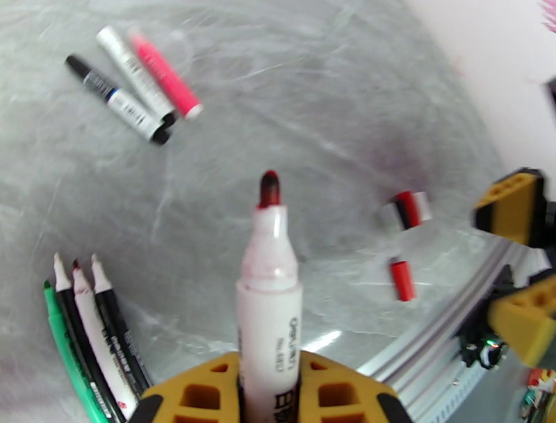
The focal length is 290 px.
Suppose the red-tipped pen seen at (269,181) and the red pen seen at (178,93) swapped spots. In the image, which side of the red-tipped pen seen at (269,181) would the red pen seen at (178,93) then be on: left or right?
right
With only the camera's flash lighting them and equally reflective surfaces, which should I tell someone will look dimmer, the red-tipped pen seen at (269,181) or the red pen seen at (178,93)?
the red pen
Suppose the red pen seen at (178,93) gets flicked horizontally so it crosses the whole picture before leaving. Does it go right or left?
right
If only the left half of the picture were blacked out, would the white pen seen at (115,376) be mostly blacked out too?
yes
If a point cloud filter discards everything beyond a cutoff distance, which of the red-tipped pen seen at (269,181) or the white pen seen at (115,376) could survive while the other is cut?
the red-tipped pen
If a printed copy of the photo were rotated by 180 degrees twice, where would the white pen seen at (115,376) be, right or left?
left
